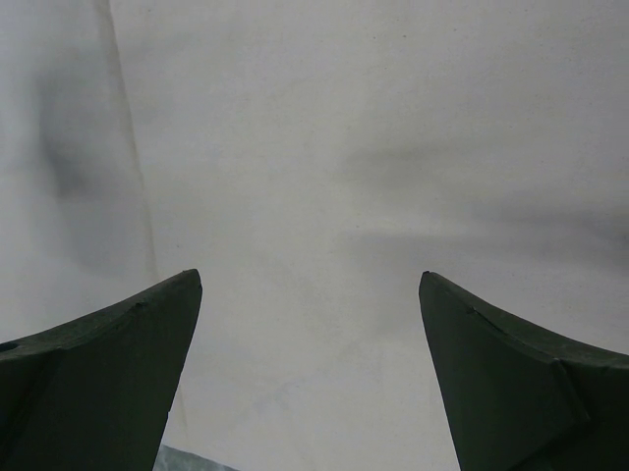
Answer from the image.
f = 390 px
- Estimate the distance that separates point (314, 53) and point (67, 327). Measure in centimetres. Roughly is fine.
- Approximately 17 cm.
- Estimate the camera's range to point (19, 148). Measure in centimetres. Roughly is fine.
- The depth is 32 cm.
- How far from point (19, 148) is point (579, 203) (centimetres)? Roughly is fine.
- About 40 cm, straight-line.
- Let me check the distance from point (313, 23) to point (397, 444). Measure in centimetres. Roughly is fine.
- About 26 cm, straight-line.
